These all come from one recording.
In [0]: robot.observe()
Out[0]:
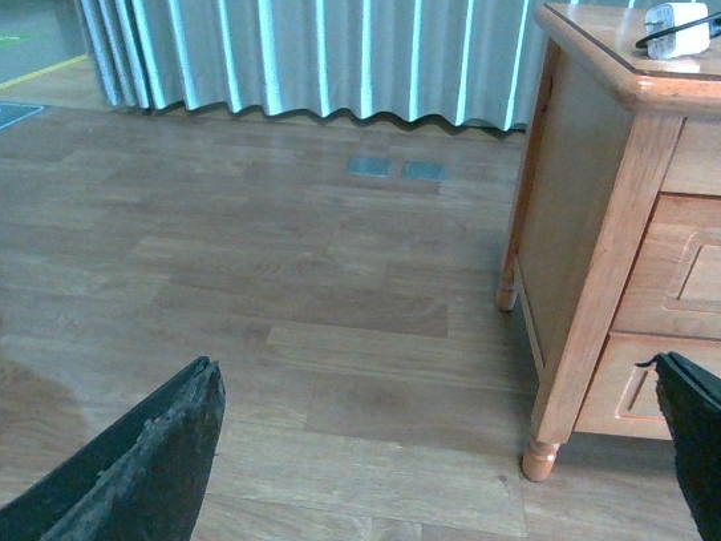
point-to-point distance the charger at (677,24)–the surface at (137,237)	106.5 centimetres
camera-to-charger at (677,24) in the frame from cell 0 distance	38.7 centimetres
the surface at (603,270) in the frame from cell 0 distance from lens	46.7 centimetres
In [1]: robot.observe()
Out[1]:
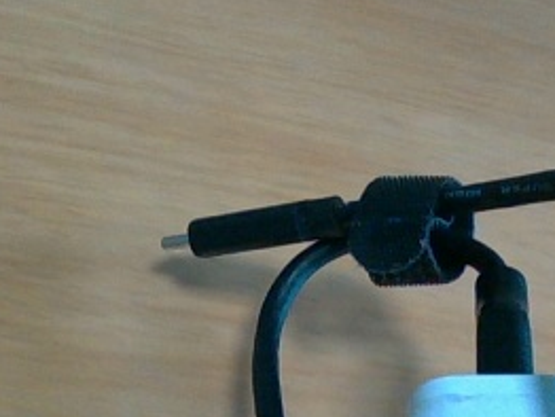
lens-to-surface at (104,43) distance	21.5 centimetres
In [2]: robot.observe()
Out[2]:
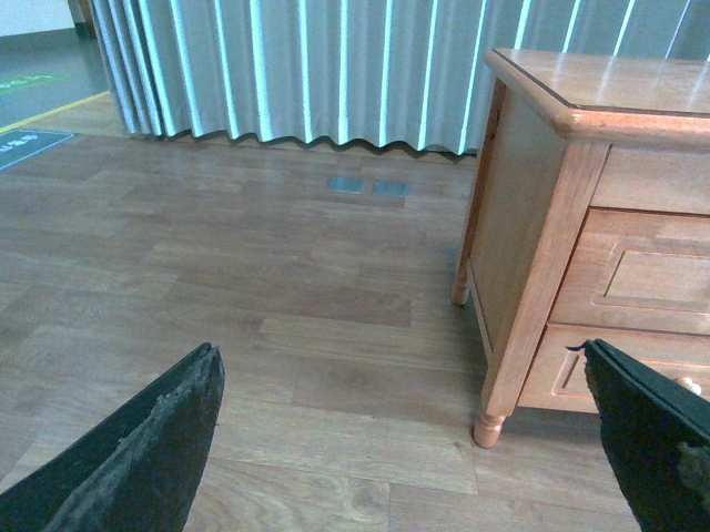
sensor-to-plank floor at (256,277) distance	103.8 centimetres
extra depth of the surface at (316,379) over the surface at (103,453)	72.4 centimetres
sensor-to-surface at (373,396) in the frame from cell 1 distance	15.6 centimetres
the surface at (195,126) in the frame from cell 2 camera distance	179.2 centimetres
